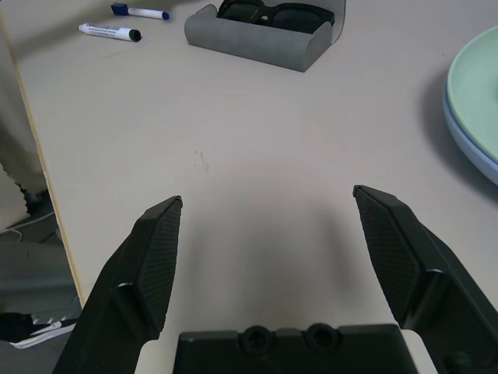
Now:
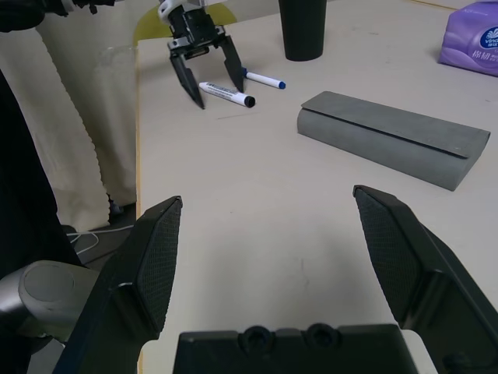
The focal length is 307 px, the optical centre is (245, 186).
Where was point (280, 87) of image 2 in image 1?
[164, 18]
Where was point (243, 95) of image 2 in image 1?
[127, 29]
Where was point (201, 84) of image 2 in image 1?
[80, 27]
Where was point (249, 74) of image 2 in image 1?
[130, 10]
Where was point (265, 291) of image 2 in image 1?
[173, 187]
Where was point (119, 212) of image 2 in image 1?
[37, 200]
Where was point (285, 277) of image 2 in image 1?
[190, 172]
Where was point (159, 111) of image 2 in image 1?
[38, 61]
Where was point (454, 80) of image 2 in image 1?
out of view
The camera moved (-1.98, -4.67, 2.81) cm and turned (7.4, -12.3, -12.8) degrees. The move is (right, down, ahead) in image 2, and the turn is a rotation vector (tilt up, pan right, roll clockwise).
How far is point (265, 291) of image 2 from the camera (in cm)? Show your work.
Same point in image 1: (173, 187)
Lens distortion: small
With the camera's turn undone = (173, 187) rotated by (-7.4, 12.3, 12.8) degrees = (237, 218)
Parallax in y = 218 - 291 = -73 px
Pixels from centre = 218 - 186 = 32 px
Depth = (focal length × move down - pixels from centre × move ahead) / parallax = (307 × (-4.67) - 32 × 2.81) / (-73) = (-1433.69 - 89.92) / (-73) = -1523.61 / (-73) = 20.9 cm
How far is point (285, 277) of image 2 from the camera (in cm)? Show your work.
Same point in image 1: (190, 172)
Lens distortion: small
With the camera's turn undone = (190, 172) rotated by (-7.4, 12.3, 12.8) degrees = (256, 207)
Parallax in y = 207 - 277 = -70 px
Pixels from centre = 207 - 186 = 21 px
Depth = (focal length × move down - pixels from centre × move ahead) / parallax = (307 × (-4.67) - 21 × 2.81) / (-70) = (-1433.69 - 59.01) / (-70) = -1492.7 / (-70) = 21.3 cm
